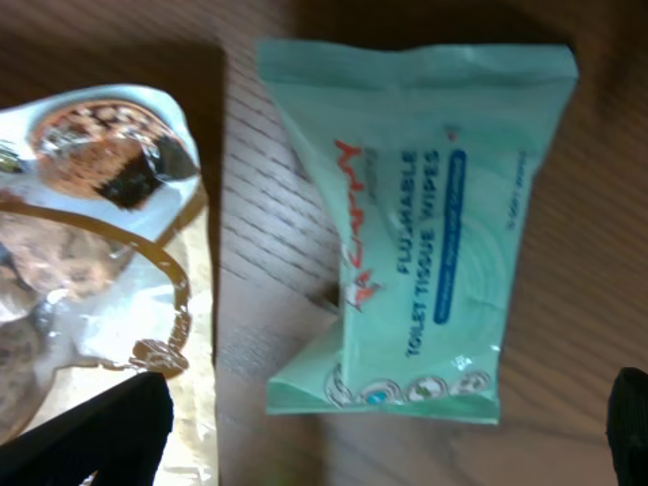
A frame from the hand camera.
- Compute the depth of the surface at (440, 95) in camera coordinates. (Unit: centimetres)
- 11.1 centimeters
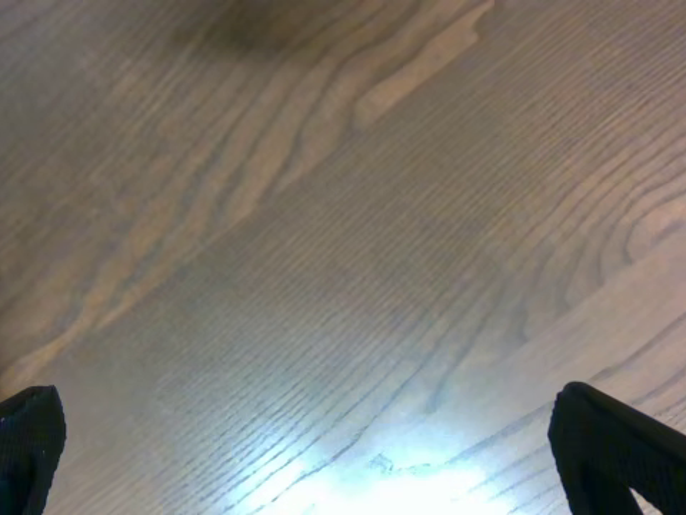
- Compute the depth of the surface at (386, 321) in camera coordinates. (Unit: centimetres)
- 31.3 centimeters
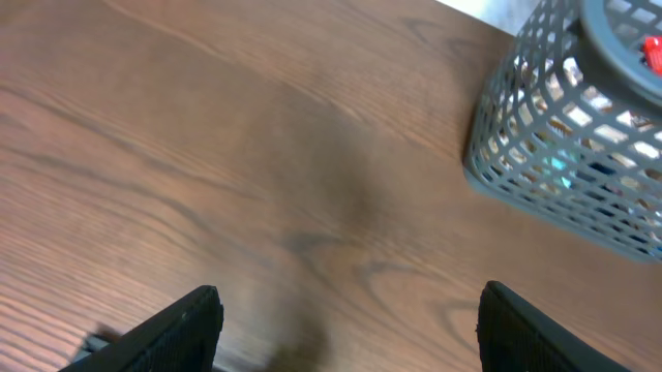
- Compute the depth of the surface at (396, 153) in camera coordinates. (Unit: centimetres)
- 50.3 centimeters
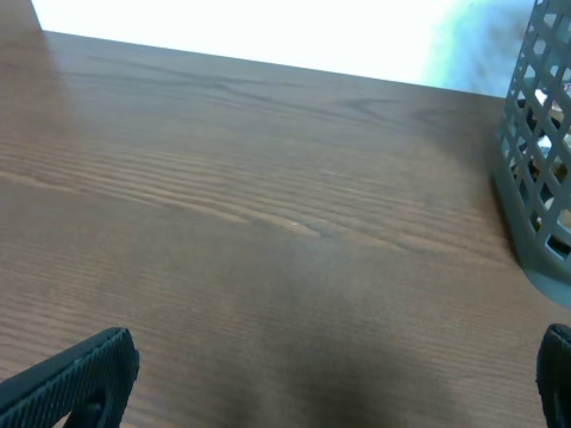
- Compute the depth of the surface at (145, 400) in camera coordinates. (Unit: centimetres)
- 22.6 centimeters
